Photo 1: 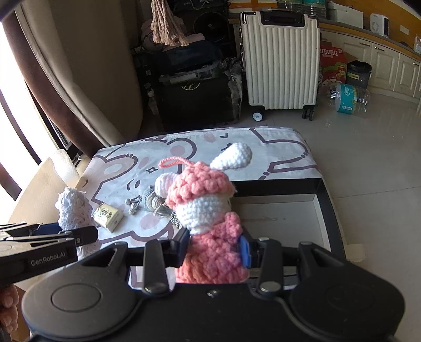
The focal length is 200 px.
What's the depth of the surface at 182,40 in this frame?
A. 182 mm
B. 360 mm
B
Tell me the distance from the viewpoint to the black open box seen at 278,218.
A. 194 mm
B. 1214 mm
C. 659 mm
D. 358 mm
D
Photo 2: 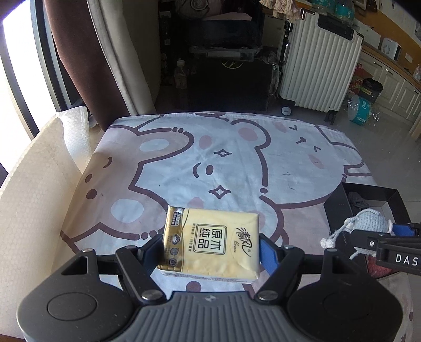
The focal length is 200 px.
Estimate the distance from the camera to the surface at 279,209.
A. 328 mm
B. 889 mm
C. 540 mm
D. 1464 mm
A
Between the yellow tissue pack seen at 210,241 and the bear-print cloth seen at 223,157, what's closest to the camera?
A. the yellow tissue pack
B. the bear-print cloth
A
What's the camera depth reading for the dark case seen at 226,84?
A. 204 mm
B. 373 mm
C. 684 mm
C
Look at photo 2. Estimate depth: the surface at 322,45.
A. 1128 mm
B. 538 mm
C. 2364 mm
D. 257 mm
B
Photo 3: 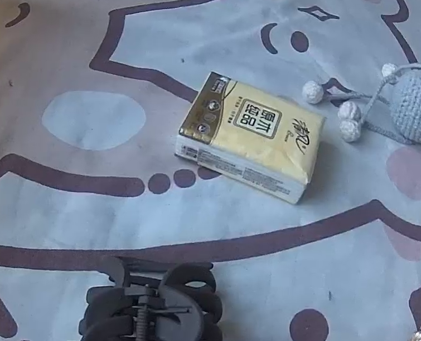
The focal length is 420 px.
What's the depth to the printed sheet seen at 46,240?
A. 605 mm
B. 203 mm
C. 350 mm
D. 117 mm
B
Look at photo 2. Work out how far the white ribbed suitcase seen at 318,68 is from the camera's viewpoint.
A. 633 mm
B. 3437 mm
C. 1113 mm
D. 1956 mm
A
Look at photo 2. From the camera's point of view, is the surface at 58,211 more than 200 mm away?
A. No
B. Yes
B
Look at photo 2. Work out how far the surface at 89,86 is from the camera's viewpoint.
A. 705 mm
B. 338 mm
B
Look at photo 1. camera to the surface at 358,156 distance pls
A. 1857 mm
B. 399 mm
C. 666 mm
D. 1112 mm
C
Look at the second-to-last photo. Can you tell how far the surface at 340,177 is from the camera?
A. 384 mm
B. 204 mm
A
